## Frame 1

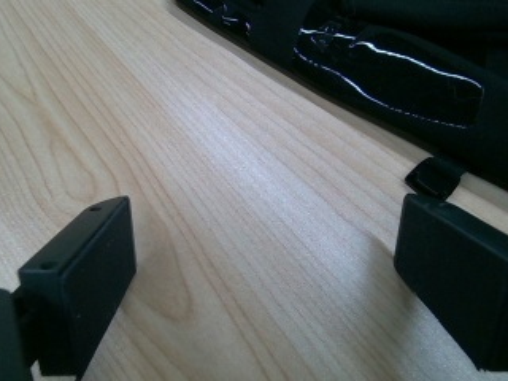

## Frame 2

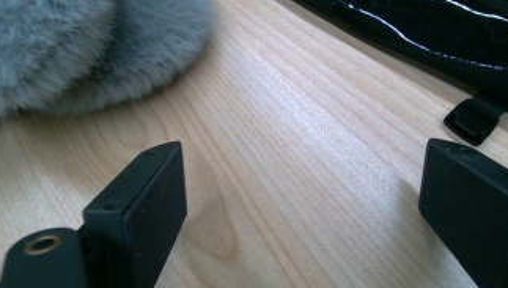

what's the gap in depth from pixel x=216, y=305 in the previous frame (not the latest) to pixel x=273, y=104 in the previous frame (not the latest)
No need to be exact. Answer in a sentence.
Relative to pixel x=216, y=305 in the previous frame (not the latest), pixel x=273, y=104 in the previous frame (not the latest) is further back by 4 centimeters.

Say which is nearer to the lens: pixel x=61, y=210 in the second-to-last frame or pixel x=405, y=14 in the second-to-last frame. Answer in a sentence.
The nearer to the camera, of pixel x=61, y=210 in the second-to-last frame and pixel x=405, y=14 in the second-to-last frame, is pixel x=61, y=210 in the second-to-last frame.

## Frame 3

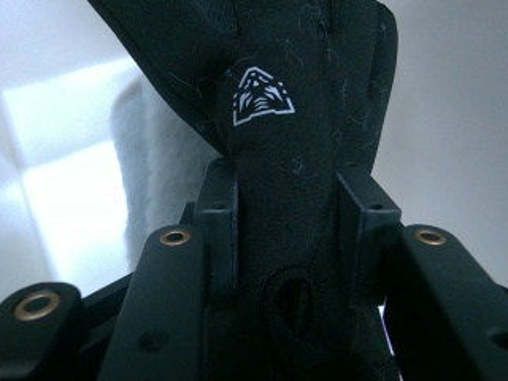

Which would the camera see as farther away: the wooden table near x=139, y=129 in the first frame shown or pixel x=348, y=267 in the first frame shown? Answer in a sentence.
Checking the wooden table near x=139, y=129 in the first frame shown against pixel x=348, y=267 in the first frame shown, the farther from the camera turns out to be the wooden table near x=139, y=129 in the first frame shown.

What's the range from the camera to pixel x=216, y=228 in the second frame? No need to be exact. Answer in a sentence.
Pixel x=216, y=228 in the second frame is at a depth of 11 centimeters.

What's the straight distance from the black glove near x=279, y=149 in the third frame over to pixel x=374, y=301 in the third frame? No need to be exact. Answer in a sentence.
The real-world distance between the black glove near x=279, y=149 in the third frame and pixel x=374, y=301 in the third frame is approximately 5 centimeters.

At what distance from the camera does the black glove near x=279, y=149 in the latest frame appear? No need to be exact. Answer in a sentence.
The camera depth at the black glove near x=279, y=149 in the latest frame is 10 centimeters.

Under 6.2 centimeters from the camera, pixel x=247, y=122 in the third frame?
no

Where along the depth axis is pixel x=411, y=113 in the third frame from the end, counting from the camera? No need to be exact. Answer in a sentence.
Measured from the camera, pixel x=411, y=113 in the third frame from the end is 12 centimeters away.

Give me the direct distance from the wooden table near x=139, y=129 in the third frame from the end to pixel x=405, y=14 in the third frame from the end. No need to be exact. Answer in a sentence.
From the wooden table near x=139, y=129 in the third frame from the end to pixel x=405, y=14 in the third frame from the end it is 11 centimeters.

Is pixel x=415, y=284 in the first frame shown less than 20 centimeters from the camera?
yes

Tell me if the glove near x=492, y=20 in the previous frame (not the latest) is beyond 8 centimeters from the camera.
yes

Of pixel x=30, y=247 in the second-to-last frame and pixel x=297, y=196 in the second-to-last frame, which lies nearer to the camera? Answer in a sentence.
In the depth comparison of pixel x=30, y=247 in the second-to-last frame and pixel x=297, y=196 in the second-to-last frame, the closer one is pixel x=30, y=247 in the second-to-last frame.

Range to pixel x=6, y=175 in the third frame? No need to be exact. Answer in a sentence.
Relative to the camera, pixel x=6, y=175 in the third frame sits at a depth of 20 centimeters.

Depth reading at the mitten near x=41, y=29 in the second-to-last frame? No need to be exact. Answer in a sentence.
The z-distance from the camera to the mitten near x=41, y=29 in the second-to-last frame is 10 centimeters.

